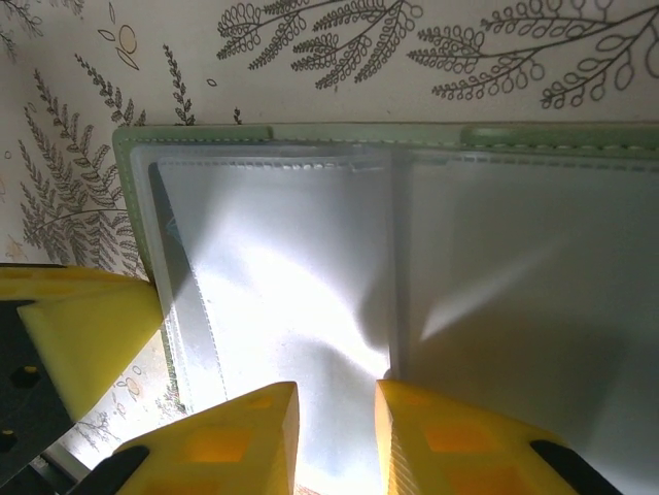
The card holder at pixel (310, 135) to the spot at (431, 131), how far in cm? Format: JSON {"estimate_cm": 2.8}
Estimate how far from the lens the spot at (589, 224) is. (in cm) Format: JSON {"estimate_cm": 6.6}
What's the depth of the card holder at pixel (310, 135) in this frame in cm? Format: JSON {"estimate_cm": 9.0}
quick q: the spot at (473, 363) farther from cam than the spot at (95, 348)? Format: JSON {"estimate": false}
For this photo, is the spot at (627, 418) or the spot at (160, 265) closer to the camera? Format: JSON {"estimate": "spot at (627, 418)"}
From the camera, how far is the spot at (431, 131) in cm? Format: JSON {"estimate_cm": 7.6}
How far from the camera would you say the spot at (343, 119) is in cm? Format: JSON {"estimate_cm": 8.5}
